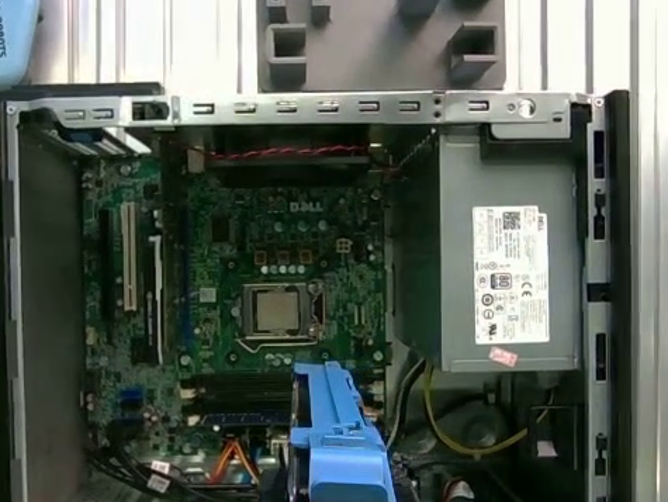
camera depth of pixel 290,297: 45 centimetres
farther from viewpoint pixel 49,336 vs pixel 588,453: pixel 49,336
closer one (pixel 397,162, pixel 300,169): pixel 300,169
measured depth of pixel 575,450: 32 centimetres
